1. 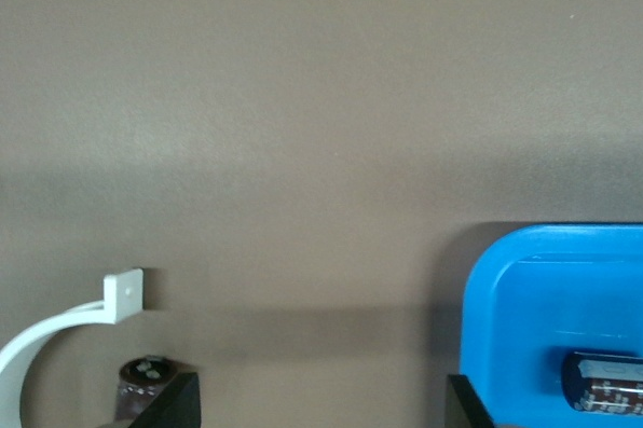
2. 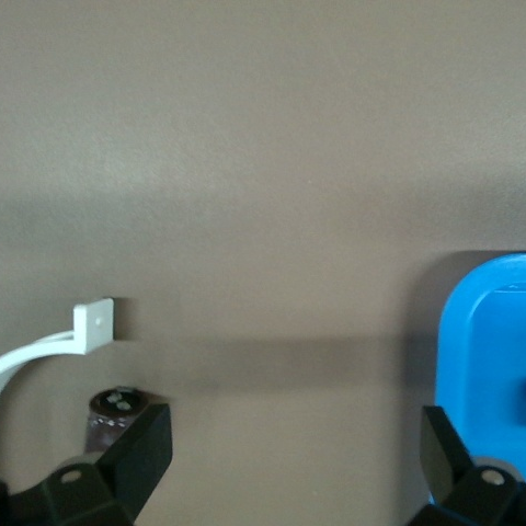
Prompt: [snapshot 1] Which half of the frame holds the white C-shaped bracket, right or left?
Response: left

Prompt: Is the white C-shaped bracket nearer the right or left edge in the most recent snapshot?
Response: left

